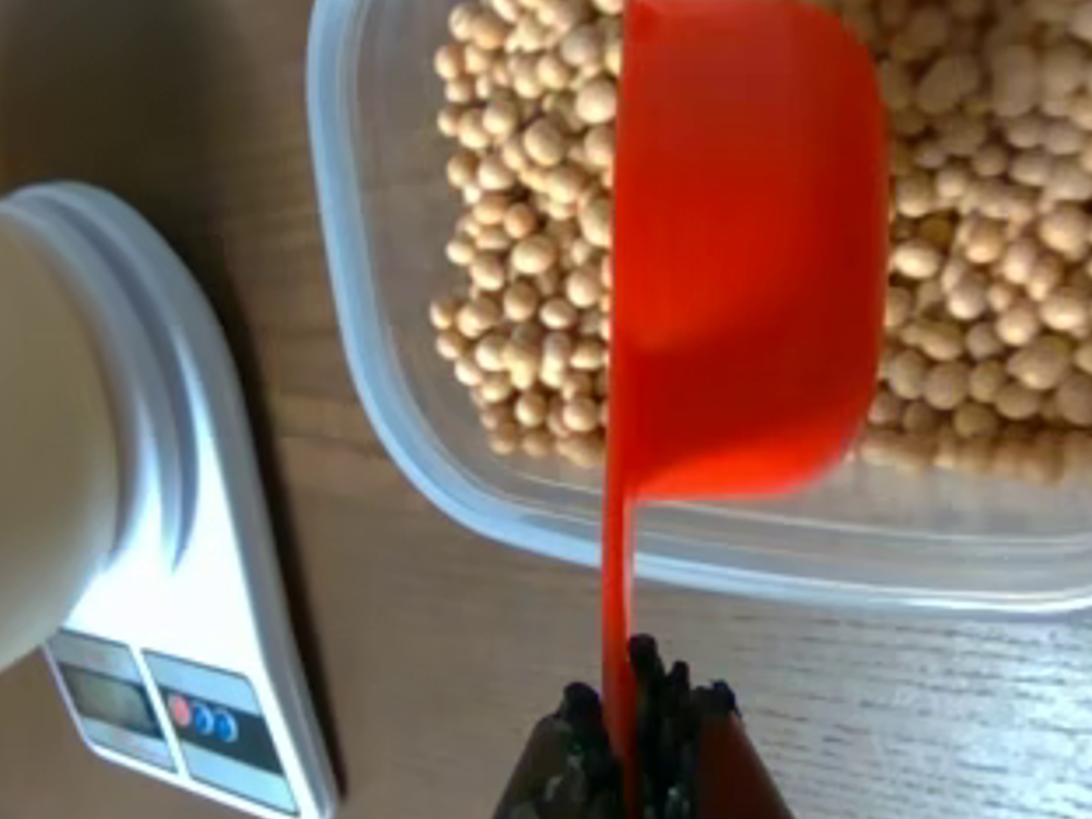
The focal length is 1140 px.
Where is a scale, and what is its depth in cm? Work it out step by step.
Location: (176, 663)
Edge pixels: (63, 184), (210, 800)
Apparent span = √((210 - 63)² + (800 - 184)²) = 633 px
Real span ≈ 22.2 cm
Depth = focal length × real span / apparent span = 1140 × 22.2 / 633 = 40.0 cm
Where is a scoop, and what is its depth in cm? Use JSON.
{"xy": [782, 267], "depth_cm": 10.7}
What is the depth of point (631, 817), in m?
0.081
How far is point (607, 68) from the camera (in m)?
0.192
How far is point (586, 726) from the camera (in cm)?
8.9
